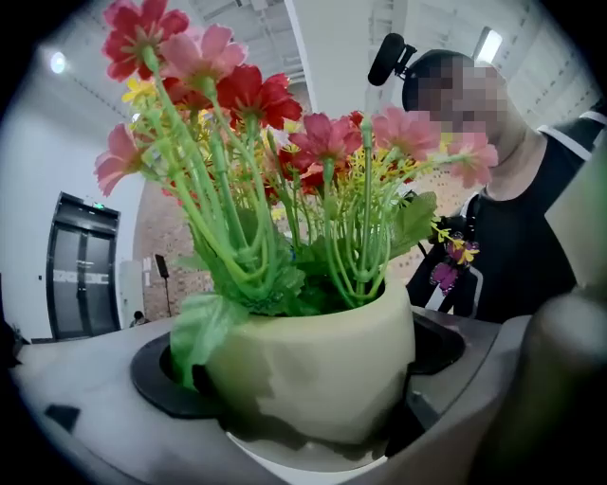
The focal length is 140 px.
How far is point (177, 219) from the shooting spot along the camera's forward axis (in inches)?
86.15

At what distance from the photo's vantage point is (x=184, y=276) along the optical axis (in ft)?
6.359

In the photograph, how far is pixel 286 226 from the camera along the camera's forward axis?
1.737m

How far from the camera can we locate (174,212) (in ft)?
7.387

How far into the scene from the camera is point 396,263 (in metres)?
1.439

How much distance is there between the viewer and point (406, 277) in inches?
54.92
